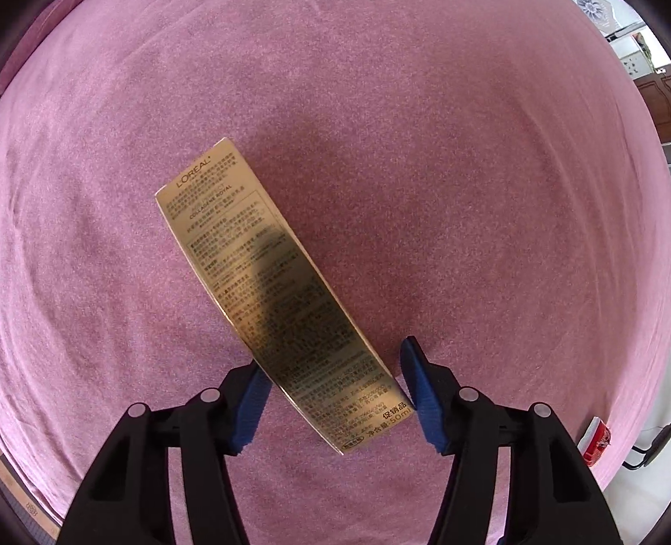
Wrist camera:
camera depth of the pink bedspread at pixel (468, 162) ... 0.115 metres
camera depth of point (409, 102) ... 0.112 metres
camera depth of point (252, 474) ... 0.106 metres
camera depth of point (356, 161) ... 0.110 metres
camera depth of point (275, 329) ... 0.084 metres
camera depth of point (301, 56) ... 0.106 metres
